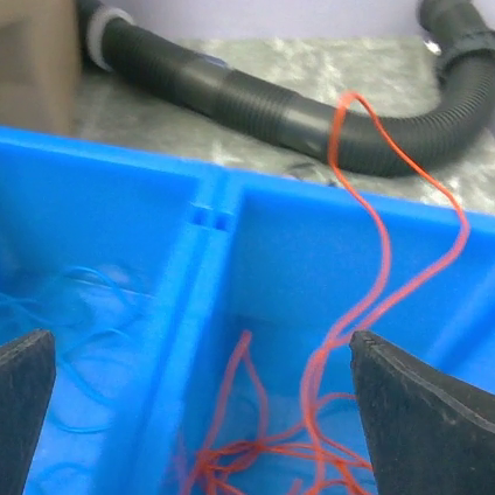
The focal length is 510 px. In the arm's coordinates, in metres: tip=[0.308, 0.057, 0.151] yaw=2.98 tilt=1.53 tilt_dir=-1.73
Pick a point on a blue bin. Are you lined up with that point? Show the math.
Blue bin: at (206, 234)
Where the gripper would land if lowered vertically: (199, 428)
Offset right in the image ≈ 0.000 m
Offset up in the image ≈ 0.078 m
Image right, in the arm's axes = (cos(yaw), sin(yaw)) = (cos(2.98), sin(2.98)) = (-0.987, 0.161)
Image up, in the arm's axes = (-sin(yaw), cos(yaw)) = (-0.161, -0.987)
Move = offset right × image right + offset up × image up = 0.000 × (-0.987, 0.161) + 0.078 × (-0.161, -0.987) = (-0.013, -0.077) m
Target = tip + move = (0.308, 0.057) + (-0.013, -0.077) = (0.295, -0.020) m
Distance to move = √((-0.013)² + (-0.077)²) = 0.078 m
Lined up (within 0.02 m)? 0.078 ≥ 0.02, so no
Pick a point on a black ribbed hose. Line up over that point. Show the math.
Black ribbed hose: at (264, 111)
Where the gripper would land if lowered vertically: (199, 428)
Offset right in the image ≈ 0.046 m
Offset up in the image ≈ 0.285 m
Image right, in the arm's axes = (cos(yaw), sin(yaw)) = (cos(2.98), sin(2.98)) = (-0.987, 0.161)
Image up, in the arm's axes = (-sin(yaw), cos(yaw)) = (-0.161, -0.987)
Move = offset right × image right + offset up × image up = 0.046 × (-0.987, 0.161) + 0.285 × (-0.161, -0.987) = (-0.091, -0.274) m
Target = tip + move = (0.308, 0.057) + (-0.091, -0.274) = (0.217, -0.217) m
Distance to move = √((-0.091)² + (-0.274)²) = 0.289 m
Lined up before moving (within 0.02 m)? 0.289 ≥ 0.02, so no
